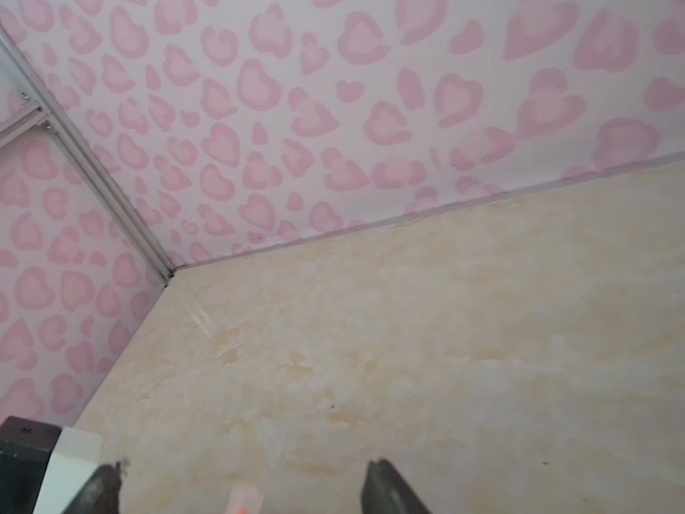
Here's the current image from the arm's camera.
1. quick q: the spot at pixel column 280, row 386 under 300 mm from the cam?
No
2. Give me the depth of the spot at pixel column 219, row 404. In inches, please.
Roughly 20.8 in
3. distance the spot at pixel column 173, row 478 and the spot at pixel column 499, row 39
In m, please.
Roughly 0.588 m
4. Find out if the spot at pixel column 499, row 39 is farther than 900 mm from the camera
No
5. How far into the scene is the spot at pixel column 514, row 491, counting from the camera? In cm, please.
Roughly 35.6 cm
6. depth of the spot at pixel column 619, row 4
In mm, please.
Roughly 493 mm
